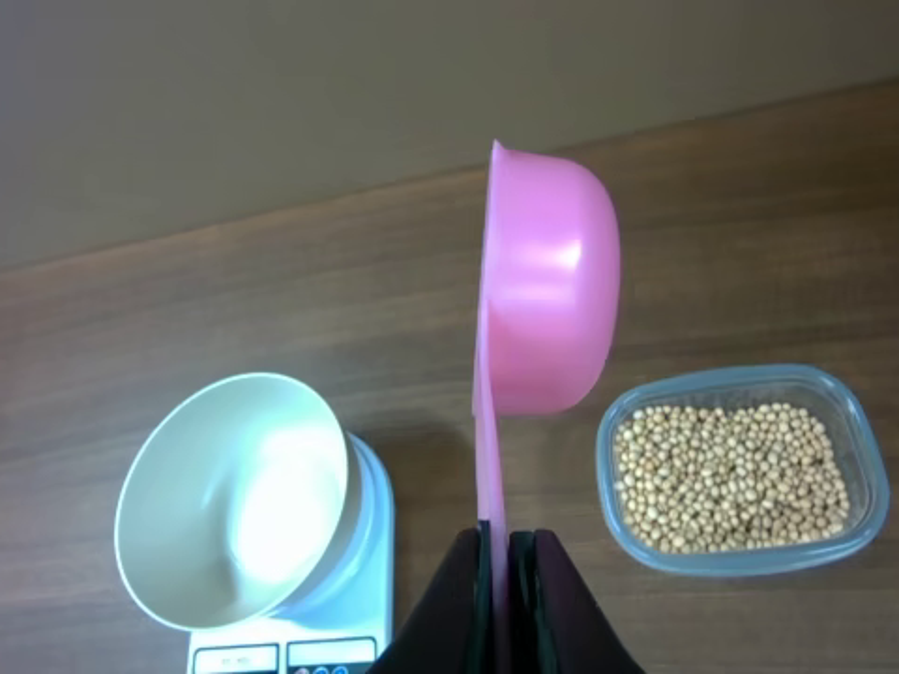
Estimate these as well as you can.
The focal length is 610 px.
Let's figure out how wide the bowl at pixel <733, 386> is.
Roughly 6.2 inches
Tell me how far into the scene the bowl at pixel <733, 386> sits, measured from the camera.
Roughly 15.2 inches
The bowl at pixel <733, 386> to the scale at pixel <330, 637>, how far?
Roughly 12.6 inches
